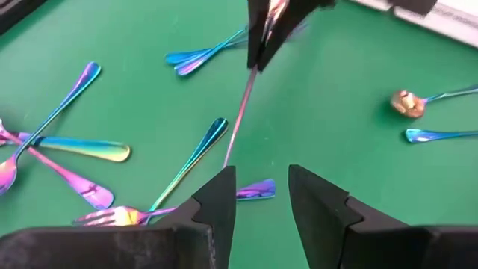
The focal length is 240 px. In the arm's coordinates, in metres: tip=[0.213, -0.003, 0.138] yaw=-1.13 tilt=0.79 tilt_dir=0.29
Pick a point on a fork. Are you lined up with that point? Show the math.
Fork: pixel (120, 216)
Spot straight below the gripper: (230, 218)
Offset right in the picture: about -0.107 m
Offset up in the picture: about 0.000 m
Picture right, in the arm's axes = (cos(yaw), sin(yaw)) = (cos(-1.13), sin(-1.13)) = (0.427, -0.904)
Picture up, in the arm's axes = (-sin(yaw), cos(yaw)) = (0.904, 0.427)
Move = offset right * picture right + offset up * picture up = -0.107 * (0.427, -0.904) + 0.000 * (0.904, 0.427) = (-0.046, 0.097) m
New position = tip + move = (0.213, -0.003) + (-0.046, 0.097) = (0.167, 0.094) m
Distance to move = sqrt((-0.046)^2 + 0.097^2) = 0.107 m
Lined up (within 0.02 m)? 0.107 >= 0.02, so no
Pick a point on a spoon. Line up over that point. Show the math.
Spoon: pixel (408, 104)
Spot straight below the gripper: (230, 218)
Offset right in the picture: about 0.227 m
Offset up in the picture: about 0.138 m
Picture right, in the arm's axes = (cos(yaw), sin(yaw)) = (cos(-1.13), sin(-1.13)) = (0.427, -0.904)
Picture up, in the arm's axes = (-sin(yaw), cos(yaw)) = (0.904, 0.427)
Move = offset right * picture right + offset up * picture up = 0.227 * (0.427, -0.904) + 0.138 * (0.904, 0.427) = (0.222, -0.146) m
New position = tip + move = (0.213, -0.003) + (0.222, -0.146) = (0.435, -0.149) m
Distance to move = sqrt(0.222^2 + (-0.146)^2) = 0.266 m
Lined up before the move (within 0.02 m)? 0.266 >= 0.02, so no
